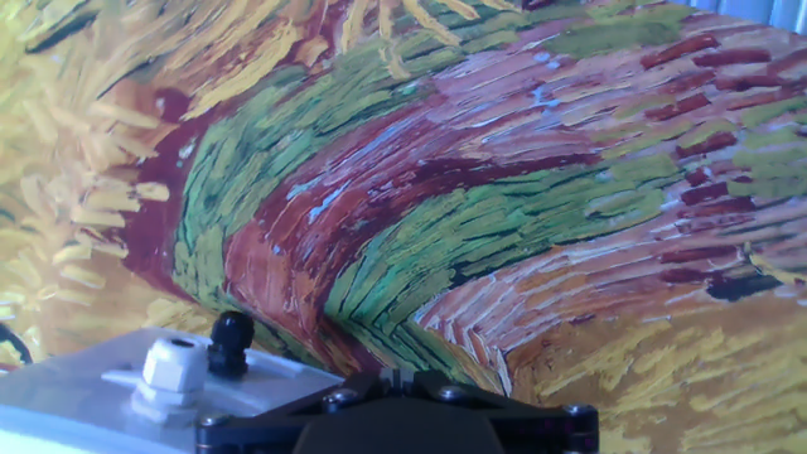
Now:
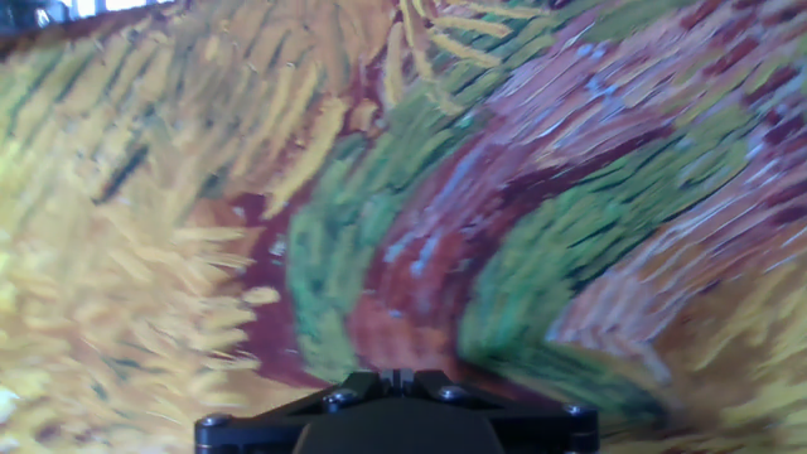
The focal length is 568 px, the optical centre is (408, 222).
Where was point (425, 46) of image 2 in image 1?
[393, 4]
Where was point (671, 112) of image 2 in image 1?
[603, 142]
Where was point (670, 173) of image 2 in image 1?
[582, 199]
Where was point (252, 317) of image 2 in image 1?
[137, 208]
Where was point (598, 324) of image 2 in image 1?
[464, 321]
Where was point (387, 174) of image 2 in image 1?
[316, 115]
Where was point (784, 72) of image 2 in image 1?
[723, 138]
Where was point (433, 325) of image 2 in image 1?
[309, 273]
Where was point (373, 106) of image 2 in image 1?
[325, 45]
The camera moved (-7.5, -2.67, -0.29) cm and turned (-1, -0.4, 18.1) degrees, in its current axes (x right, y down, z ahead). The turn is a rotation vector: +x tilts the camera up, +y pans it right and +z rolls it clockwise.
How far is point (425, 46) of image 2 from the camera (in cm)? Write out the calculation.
In image 1: (393, 4)
Lens distortion: small
With the camera's turn undone = (393, 4) rotated by (1, 0.4, -18.1) degrees = (328, 8)
Disparity in x = 328 - 425 = -97 px
Pixels from centre = 328 - 408 = -80 px
Depth = (focal length * move right - pixels from centre * move ahead) / disparity = (568 * (-7.5) - (-80) * (-0.29)) / (-97) = (-4260 - 23.2) / (-97) = -4283.2 / (-97) = 44.2 cm
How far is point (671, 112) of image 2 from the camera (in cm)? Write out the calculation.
In image 1: (603, 142)
Lens distortion: small
With the camera's turn undone = (603, 142) rotated by (1, 0.4, -18.1) degrees = (572, 74)
Disparity in x = 572 - 671 = -99 px
Pixels from centre = 572 - 408 = 164 px
Depth = (focal length * move right - pixels from centre * move ahead) / disparity = (568 * (-7.5) - 164 * (-0.29)) / (-99) = (-4260 - (-47.56)) / (-99) = -4212.44 / (-99) = 42.5 cm
